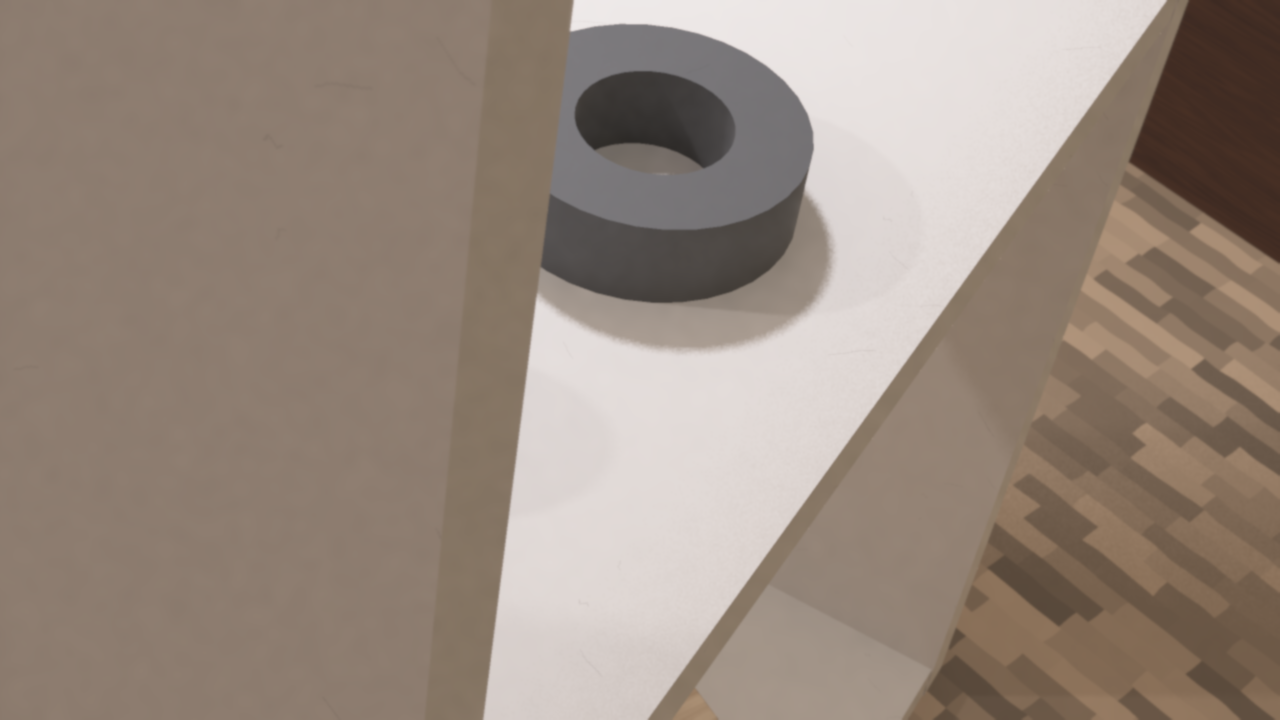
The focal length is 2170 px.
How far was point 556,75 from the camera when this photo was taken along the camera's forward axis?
19.0 cm

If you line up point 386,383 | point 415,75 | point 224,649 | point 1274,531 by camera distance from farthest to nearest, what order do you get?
point 1274,531 → point 224,649 → point 386,383 → point 415,75

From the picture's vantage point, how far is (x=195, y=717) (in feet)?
0.88

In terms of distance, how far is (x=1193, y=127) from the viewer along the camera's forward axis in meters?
2.22

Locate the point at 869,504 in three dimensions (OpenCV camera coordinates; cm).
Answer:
(7.3, 4.6, 68.8)

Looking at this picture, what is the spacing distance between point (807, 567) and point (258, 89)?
54.5cm

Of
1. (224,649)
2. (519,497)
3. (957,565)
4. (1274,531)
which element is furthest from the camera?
(1274,531)

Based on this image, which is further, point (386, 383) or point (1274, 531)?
point (1274, 531)

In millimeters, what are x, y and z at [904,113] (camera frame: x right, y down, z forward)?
(57, -53, 469)

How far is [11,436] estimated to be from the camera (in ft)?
0.82

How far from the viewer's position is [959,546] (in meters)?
0.68

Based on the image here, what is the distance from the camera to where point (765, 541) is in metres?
0.38

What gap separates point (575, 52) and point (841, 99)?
0.213ft

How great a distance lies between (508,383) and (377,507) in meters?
0.02

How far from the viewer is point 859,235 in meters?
0.44

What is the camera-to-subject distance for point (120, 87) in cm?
20.1

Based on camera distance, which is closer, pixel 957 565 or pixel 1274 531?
pixel 957 565

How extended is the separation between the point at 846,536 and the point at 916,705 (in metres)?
0.07

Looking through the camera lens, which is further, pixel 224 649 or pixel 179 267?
pixel 224 649

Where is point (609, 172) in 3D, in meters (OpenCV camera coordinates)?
(-0.006, -0.036, 0.413)

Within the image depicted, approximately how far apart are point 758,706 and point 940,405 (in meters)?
0.12

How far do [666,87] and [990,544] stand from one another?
0.38 metres

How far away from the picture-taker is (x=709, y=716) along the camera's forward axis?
0.64 m
